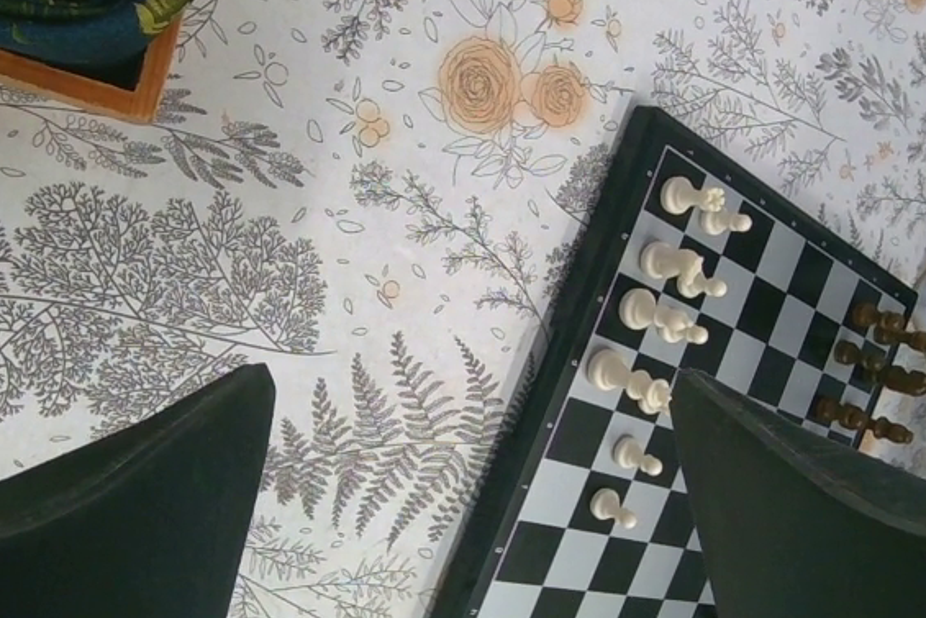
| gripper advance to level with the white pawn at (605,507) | 2.5 inches |
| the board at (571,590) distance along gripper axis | 1.3 inches |
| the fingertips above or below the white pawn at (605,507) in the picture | above |
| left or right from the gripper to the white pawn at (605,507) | right |
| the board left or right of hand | right |
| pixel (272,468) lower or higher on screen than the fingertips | lower |
